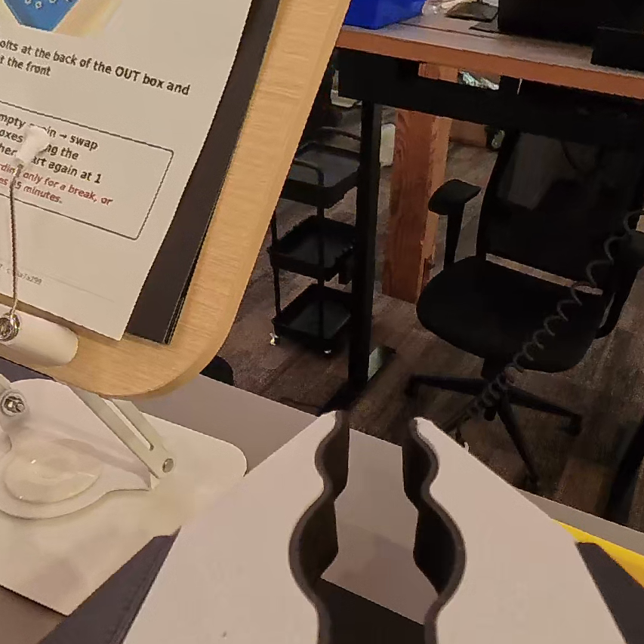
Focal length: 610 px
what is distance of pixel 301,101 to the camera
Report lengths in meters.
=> 0.28
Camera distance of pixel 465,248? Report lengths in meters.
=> 3.52
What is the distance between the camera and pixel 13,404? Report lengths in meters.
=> 0.47
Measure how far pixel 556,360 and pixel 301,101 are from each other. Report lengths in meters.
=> 1.51
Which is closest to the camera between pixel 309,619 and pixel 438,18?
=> pixel 309,619
